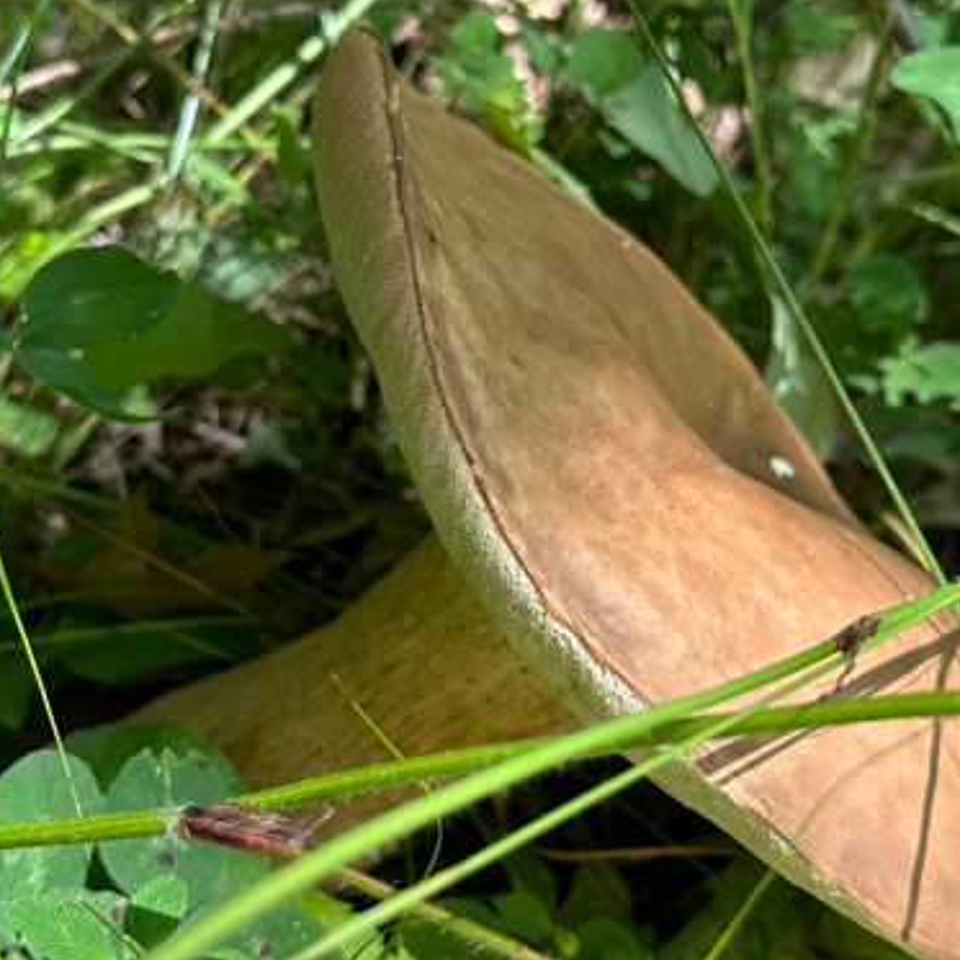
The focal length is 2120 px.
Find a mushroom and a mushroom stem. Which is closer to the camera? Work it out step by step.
Mushroom: at (629, 557), depth ≈ 24.3 cm
Mushroom stem: at (369, 688), depth ≈ 31.2 cm
Comparison: 24.3 < 31.2
Closer: mushroom
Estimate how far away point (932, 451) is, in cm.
38.7
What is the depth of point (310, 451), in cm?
38.6
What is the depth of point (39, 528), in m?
0.366
